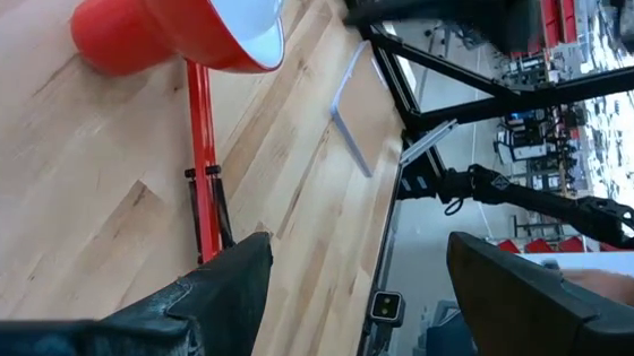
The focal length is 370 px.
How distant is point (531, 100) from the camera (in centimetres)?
69.6

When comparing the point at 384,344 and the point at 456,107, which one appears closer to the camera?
the point at 384,344

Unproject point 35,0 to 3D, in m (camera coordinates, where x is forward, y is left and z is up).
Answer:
(0.264, 0.195, 0.123)

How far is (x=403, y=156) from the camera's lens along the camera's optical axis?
2.627 ft

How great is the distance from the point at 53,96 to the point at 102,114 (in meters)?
0.033

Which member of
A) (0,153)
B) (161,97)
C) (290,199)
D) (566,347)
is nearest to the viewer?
(566,347)

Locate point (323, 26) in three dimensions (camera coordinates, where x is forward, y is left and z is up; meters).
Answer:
(0.589, -0.011, 0.241)

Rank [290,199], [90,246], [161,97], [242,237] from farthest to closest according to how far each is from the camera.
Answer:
[290,199] > [242,237] > [161,97] > [90,246]

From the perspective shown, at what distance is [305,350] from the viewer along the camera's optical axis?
1.467ft

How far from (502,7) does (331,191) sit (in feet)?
1.232

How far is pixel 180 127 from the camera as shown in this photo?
1.134ft

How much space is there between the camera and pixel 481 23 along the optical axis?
0.198 m

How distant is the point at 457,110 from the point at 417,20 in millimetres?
619

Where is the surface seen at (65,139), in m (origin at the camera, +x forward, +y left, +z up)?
(0.266, 0.179, 0.027)

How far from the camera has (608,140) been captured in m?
3.990

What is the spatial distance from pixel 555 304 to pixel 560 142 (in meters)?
5.086

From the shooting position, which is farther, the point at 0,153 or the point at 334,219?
the point at 334,219

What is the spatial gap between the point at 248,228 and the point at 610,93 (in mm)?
678

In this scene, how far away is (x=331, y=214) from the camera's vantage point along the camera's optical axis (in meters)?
0.537

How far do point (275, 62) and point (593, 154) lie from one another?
4954mm

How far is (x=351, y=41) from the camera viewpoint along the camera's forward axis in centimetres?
66.3

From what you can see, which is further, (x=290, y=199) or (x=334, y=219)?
(x=334, y=219)

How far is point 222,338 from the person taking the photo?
7.1 centimetres
